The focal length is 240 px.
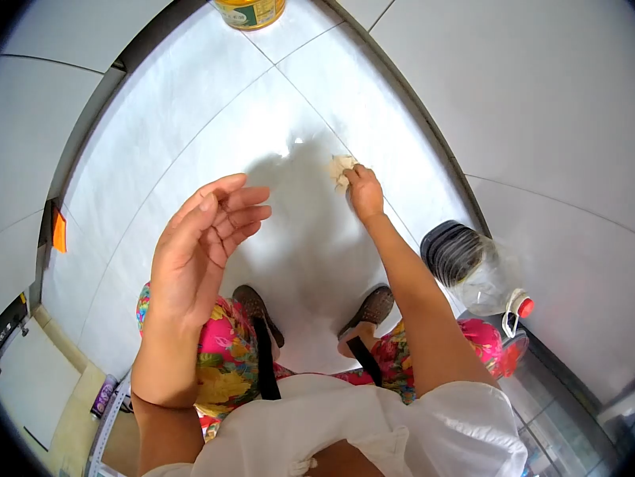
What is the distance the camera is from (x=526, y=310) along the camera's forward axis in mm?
347

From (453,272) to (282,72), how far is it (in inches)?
24.70

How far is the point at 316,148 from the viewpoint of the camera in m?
0.551

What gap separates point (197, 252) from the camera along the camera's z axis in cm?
20.5

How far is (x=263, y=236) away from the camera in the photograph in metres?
0.624

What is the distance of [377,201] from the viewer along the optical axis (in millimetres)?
504

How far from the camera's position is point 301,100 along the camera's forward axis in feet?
1.662

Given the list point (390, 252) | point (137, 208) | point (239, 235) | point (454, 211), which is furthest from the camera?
point (454, 211)

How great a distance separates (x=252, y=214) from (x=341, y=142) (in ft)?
1.305

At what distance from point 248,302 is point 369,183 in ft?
1.456

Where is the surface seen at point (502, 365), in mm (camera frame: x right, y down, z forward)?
(583, 422, 532)

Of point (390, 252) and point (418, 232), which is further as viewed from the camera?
point (418, 232)

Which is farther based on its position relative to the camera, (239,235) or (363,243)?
(363,243)

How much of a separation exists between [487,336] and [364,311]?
0.406 m

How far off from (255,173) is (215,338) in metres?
0.397

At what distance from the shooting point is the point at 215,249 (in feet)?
0.756

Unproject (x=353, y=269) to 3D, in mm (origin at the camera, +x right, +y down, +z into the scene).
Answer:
(97, 85, 662)

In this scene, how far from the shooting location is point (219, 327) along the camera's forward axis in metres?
0.329

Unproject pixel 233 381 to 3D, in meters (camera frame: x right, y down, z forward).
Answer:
(-0.135, 0.226, 0.322)

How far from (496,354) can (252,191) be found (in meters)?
0.443

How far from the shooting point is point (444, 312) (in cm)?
31.2

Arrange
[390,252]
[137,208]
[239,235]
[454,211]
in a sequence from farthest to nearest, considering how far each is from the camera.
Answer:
1. [454,211]
2. [137,208]
3. [390,252]
4. [239,235]
